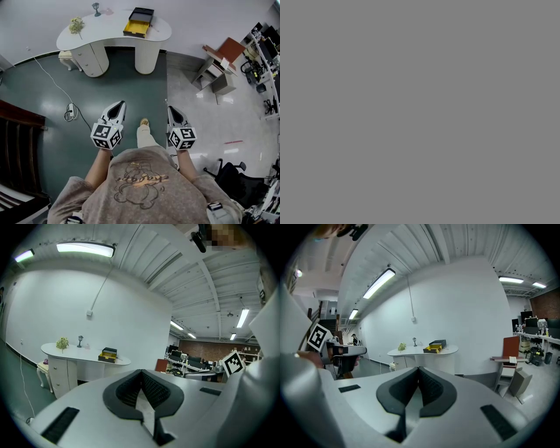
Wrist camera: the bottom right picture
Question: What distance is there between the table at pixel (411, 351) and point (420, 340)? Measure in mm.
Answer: 438 mm

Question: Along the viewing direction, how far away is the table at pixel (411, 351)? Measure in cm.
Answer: 101.7 cm

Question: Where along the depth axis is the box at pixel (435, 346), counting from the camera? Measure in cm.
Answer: 95.2 cm

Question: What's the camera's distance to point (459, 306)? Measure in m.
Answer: 1.006 m

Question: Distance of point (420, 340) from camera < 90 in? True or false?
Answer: True

